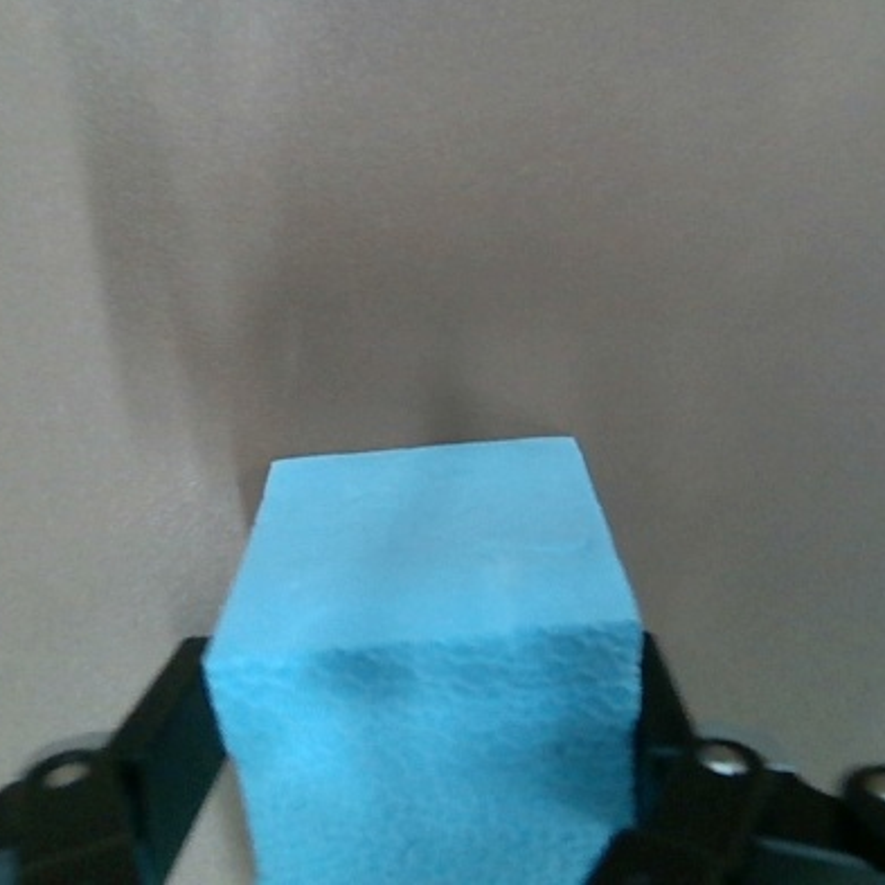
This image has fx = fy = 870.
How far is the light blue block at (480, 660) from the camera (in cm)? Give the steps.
Actual span ≈ 5.9 cm
Endpoints: (206, 660), (638, 660)
Apparent span = 638 − 206 = 432 px
Depth = focal length × actual span ÷ apparent span = 870 × 5.9 ÷ 432 = 11.9 cm
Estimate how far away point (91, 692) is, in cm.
18.1
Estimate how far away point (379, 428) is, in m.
0.17
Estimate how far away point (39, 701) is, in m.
0.18
